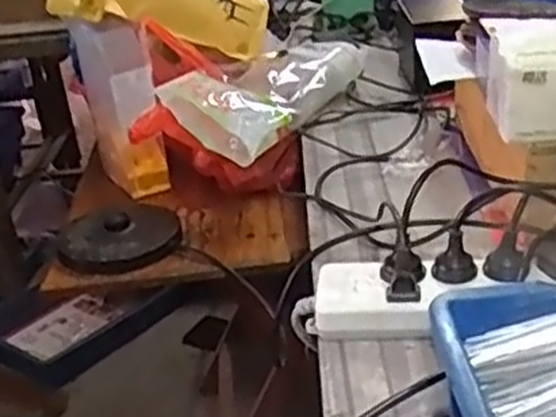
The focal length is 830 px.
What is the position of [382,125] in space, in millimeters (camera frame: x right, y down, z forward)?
(126, -101, 1002)

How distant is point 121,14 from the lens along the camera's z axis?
1.079m

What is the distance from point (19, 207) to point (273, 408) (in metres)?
0.931

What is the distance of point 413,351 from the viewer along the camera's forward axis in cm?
62.2

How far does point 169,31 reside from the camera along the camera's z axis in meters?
1.069

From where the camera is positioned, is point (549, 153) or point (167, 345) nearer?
point (549, 153)

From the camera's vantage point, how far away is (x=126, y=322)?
1.686m

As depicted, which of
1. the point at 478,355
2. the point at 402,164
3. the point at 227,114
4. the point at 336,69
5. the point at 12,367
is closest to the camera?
the point at 478,355

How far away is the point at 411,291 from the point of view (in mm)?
623

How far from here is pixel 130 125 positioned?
102.8 centimetres

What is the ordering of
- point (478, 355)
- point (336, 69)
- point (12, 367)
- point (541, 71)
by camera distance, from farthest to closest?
point (12, 367) > point (336, 69) > point (541, 71) > point (478, 355)

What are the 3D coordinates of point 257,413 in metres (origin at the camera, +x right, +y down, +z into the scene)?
(-0.028, 0.289, 1.175)

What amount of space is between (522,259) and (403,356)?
12.1cm

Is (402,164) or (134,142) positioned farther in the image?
(134,142)

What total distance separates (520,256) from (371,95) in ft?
1.632

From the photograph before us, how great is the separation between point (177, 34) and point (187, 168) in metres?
0.171

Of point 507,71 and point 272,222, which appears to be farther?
point 272,222

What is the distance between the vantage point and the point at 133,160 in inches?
42.13

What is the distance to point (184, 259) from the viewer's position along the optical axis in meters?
0.941

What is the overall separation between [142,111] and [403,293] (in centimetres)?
51.3

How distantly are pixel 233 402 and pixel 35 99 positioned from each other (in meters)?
0.976

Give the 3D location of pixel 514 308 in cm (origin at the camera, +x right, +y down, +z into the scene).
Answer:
(15.7, 6.6, 53.9)

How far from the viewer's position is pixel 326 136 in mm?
970
